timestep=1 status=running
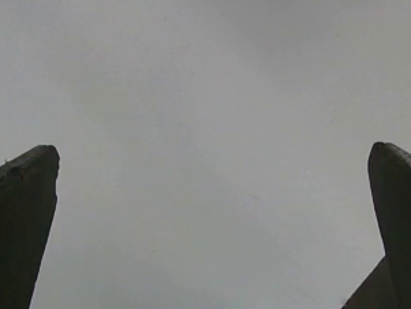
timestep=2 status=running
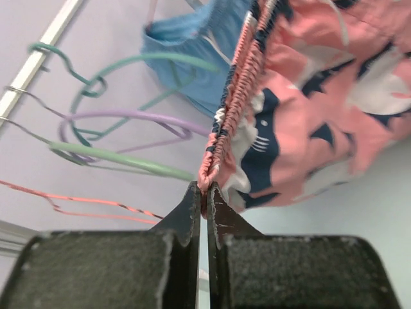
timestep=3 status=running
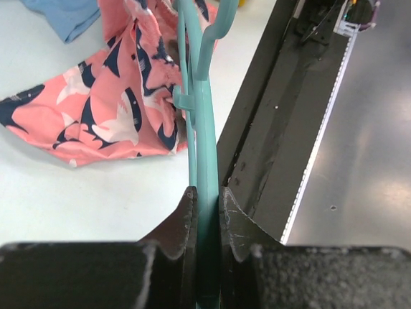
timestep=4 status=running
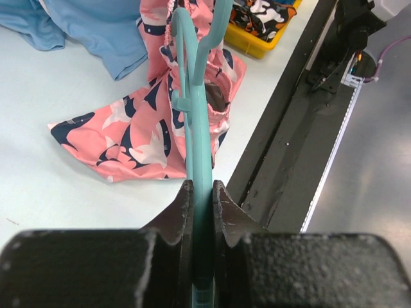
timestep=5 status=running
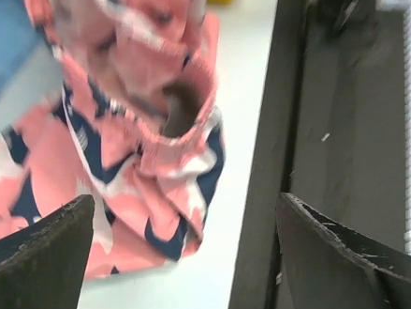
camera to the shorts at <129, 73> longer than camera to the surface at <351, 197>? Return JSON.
{"estimate": false}

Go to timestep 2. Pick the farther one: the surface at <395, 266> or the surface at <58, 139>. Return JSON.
{"estimate": "surface at <58, 139>"}

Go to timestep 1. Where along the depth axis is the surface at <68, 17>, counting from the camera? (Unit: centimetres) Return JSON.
{"estimate_cm": 45.1}

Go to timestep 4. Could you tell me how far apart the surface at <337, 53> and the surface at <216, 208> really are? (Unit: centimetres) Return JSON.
{"estimate_cm": 55.9}

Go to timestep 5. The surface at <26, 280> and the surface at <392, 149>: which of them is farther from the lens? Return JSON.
{"estimate": "surface at <392, 149>"}

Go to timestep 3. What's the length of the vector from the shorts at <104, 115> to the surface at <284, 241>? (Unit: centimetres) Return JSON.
{"estimate_cm": 36.1}

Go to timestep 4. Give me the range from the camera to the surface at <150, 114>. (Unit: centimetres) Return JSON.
{"estimate_cm": 48.2}

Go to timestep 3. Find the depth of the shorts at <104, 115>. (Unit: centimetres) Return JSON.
{"estimate_cm": 45.4}

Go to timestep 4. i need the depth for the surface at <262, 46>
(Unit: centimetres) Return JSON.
{"estimate_cm": 50.5}

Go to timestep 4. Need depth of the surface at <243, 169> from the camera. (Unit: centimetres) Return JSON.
{"estimate_cm": 50.3}

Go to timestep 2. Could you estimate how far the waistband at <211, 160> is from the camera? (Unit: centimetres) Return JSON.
{"estimate_cm": 14.9}

